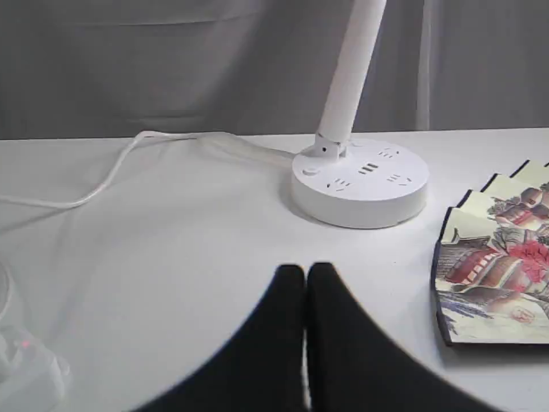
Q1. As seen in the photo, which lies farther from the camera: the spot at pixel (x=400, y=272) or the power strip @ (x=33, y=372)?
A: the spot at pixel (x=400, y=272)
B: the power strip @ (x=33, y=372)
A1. A

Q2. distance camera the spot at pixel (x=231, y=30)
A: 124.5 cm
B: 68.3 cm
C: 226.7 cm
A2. A

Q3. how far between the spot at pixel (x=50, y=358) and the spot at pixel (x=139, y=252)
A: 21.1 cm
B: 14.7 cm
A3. B

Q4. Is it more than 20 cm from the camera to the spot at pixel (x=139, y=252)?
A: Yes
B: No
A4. A

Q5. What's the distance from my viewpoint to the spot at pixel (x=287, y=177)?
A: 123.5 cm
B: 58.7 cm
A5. B

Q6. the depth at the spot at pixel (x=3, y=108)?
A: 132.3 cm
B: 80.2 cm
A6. A

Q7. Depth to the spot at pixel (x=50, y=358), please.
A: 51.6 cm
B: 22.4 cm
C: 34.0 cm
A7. C

